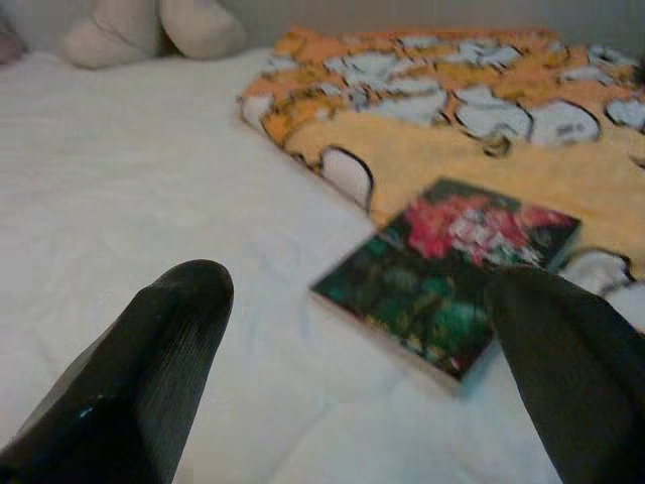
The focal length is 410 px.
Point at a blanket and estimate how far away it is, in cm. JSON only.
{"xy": [518, 113], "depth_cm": 61.5}
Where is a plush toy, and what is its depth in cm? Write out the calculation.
Location: (122, 32)
Endpoints: (67, 34), (244, 34)
Size in the image = 244 - 67 = 177 px
Real size: about 43.9 cm
Distance = focal length * real size / size in the image = 410 * 43.9 / 177 = 101.7 cm
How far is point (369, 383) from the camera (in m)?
0.270
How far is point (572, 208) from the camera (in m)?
0.374
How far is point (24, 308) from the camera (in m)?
0.336
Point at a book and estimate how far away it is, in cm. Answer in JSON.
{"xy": [413, 281], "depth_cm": 31.9}
